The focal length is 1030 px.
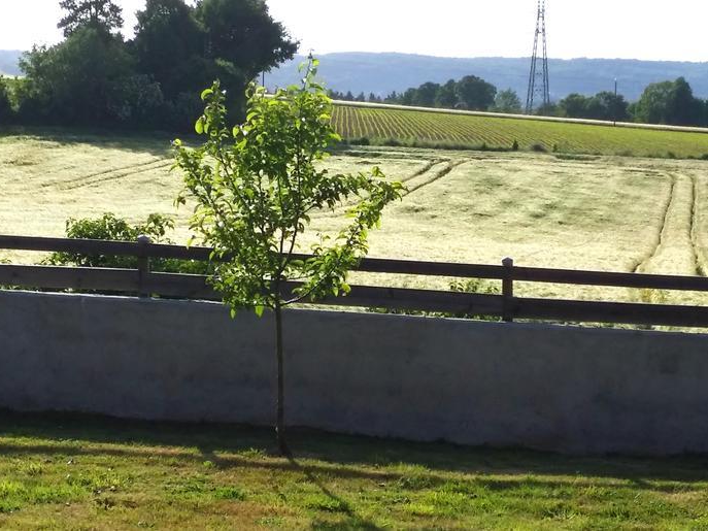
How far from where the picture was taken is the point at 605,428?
1028 centimetres

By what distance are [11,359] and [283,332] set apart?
2.96 meters

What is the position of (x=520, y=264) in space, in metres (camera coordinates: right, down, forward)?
(4.08, -0.03, 25.24)

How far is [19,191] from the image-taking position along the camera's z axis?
41917 mm

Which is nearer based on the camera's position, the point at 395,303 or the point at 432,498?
the point at 432,498

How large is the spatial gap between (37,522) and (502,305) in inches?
202

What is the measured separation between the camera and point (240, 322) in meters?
10.6

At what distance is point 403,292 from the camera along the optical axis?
10.8 m

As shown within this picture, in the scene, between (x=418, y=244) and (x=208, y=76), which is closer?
(x=418, y=244)

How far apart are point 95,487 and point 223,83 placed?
69.2m

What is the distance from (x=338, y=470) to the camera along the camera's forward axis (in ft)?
29.0

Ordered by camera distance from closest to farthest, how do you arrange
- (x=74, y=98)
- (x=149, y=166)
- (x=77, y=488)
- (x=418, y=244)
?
(x=77, y=488) → (x=418, y=244) → (x=149, y=166) → (x=74, y=98)

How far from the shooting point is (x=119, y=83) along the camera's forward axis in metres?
72.5

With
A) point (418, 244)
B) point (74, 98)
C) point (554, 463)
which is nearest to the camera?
point (554, 463)

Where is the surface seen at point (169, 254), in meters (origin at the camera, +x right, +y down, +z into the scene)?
(-1.90, -0.12, 10.65)

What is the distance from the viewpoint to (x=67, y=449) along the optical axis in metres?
9.11

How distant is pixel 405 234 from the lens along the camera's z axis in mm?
31893

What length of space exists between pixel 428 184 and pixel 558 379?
37981mm

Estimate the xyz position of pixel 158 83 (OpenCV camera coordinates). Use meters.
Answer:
(-14.28, -13.30, 75.23)

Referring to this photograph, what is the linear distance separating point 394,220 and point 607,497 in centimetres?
2827

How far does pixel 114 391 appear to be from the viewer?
426 inches

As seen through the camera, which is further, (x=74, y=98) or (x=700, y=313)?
(x=74, y=98)

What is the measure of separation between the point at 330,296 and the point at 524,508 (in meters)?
3.37
